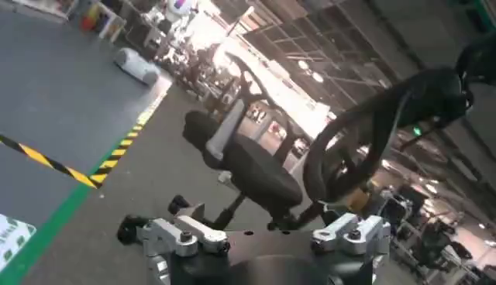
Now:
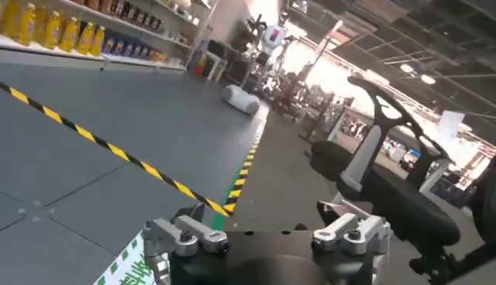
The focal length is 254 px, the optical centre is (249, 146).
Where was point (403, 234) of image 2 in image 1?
[255, 198]
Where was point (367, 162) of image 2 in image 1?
[230, 132]
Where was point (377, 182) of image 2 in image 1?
[238, 152]
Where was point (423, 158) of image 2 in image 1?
[288, 137]
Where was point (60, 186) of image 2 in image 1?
out of view
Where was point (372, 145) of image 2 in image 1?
[235, 116]
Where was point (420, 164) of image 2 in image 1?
[285, 142]
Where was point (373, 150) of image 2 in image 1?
[236, 122]
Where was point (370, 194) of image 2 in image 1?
[230, 163]
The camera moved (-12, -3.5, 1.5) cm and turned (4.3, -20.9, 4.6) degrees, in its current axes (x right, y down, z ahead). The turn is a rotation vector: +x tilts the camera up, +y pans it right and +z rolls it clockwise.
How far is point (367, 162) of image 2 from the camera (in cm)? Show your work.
Same point in image 1: (230, 132)
Lens distortion: small
Corrected for the turn = (230, 132) rotated by (-4.3, 20.9, -4.6) degrees = (324, 149)
Disparity in x = 324 - 367 = -43 px
Pixels from centre = 324 - 249 = 75 px
Depth = (focal length × move right - pixels from centre × move ahead) / disparity = (254 × (-12) - 75 × 1.5) / (-43) = (-3048 - 112.5) / (-43) = -3160.5 / (-43) = 73.5 cm
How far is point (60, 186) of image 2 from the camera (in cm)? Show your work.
Same point in image 1: out of view, so can't triangulate
Depth by eye ≈ 82.3 cm
